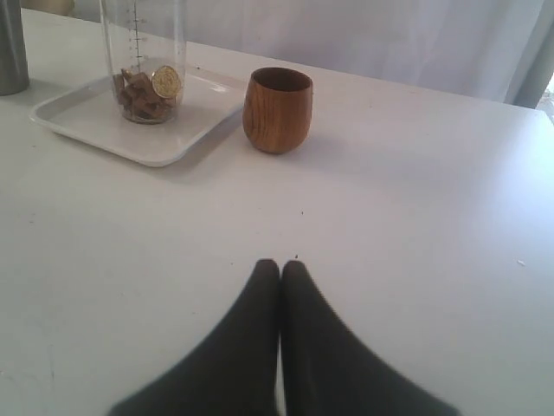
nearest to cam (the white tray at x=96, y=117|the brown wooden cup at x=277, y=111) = the brown wooden cup
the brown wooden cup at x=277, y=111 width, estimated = 7.1 cm
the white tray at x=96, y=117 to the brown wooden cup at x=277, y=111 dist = 22.0 cm
